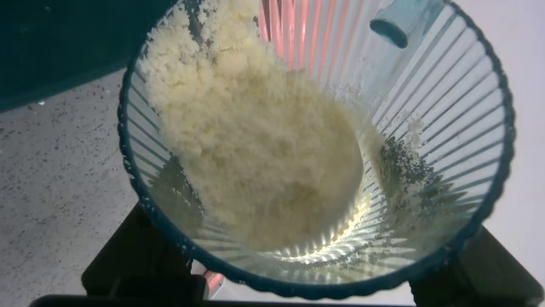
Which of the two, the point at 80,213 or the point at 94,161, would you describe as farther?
the point at 80,213

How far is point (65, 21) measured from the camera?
0.129 metres

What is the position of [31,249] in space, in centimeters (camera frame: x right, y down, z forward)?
(-22.2, 8.7, 25.5)

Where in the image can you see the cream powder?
(255,146)

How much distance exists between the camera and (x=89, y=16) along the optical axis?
0.445 ft

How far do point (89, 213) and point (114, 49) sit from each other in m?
0.228

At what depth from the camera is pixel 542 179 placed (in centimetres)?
39.4

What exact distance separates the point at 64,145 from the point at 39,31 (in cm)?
12.9

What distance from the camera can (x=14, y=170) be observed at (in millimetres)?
201

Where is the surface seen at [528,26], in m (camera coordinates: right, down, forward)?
(0.304, -0.152, 0.323)

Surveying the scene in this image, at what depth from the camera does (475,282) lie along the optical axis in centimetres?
6.9

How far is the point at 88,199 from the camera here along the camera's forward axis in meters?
0.281

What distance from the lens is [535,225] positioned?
1.395 ft

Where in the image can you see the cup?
(426, 101)

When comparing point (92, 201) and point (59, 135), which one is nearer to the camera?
point (59, 135)

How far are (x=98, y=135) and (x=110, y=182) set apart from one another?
0.226 feet

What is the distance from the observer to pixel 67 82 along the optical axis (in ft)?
0.387

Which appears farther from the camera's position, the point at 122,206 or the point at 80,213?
the point at 122,206

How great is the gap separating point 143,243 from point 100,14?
0.125 meters
